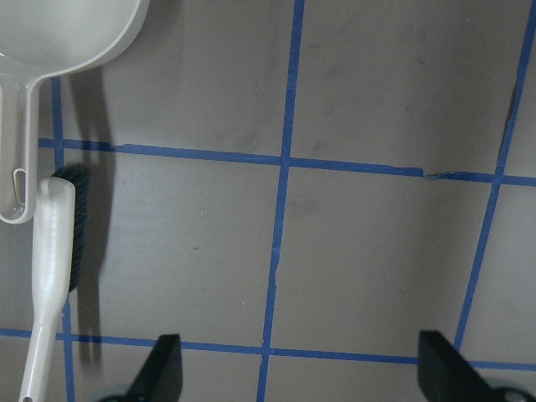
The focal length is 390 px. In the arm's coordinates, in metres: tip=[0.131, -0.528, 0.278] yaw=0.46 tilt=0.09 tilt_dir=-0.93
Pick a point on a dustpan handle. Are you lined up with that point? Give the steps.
Dustpan handle: at (19, 95)
Going straight down, the gripper lands at: (278, 207)
Error right in the image ≈ -0.224 m
Error up in the image ≈ 0.121 m
Image right, in the arm's axes = (cos(yaw), sin(yaw)) = (cos(0.46), sin(0.46)) = (0.896, 0.444)
Image up, in the arm's axes = (-sin(yaw), cos(yaw)) = (-0.444, 0.896)
Move = error right × image right + error up × image up = -0.224 × (0.896, 0.444) + 0.121 × (-0.444, 0.896) = (-0.254, 0.009) m
Target = tip + move = (0.131, -0.528) + (-0.254, 0.009) = (-0.123, -0.519) m
Length of the move = √((-0.254)² + 0.009²) = 0.254 m
Lined up (within 0.02 m)? 0.254 ≥ 0.02, so no
